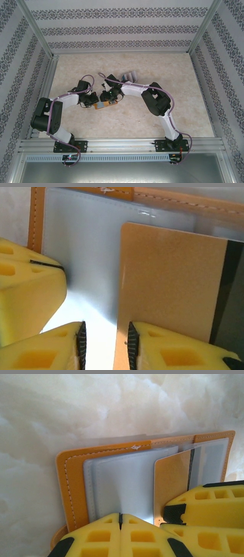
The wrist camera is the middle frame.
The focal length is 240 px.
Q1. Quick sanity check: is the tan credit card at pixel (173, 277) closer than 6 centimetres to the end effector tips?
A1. yep

